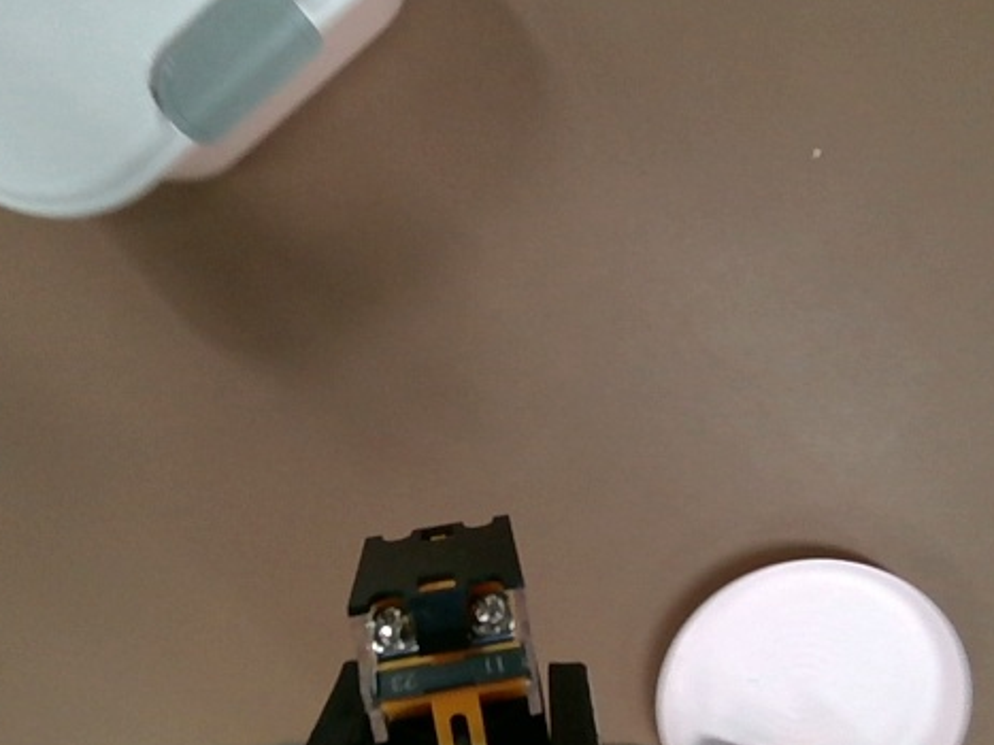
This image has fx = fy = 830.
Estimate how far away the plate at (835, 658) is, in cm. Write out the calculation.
Actual span ~ 19.2 cm
Edges: (663, 661), (971, 716)
Apparent span = sqrt((971 - 663)**2 + (716 - 661)**2) = 313 px
Depth = focal length * actual span / apparent span = 830 * 19.2 / 313 = 50.9 cm
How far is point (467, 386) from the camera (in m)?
0.49
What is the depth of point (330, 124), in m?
0.47
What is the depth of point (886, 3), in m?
0.45
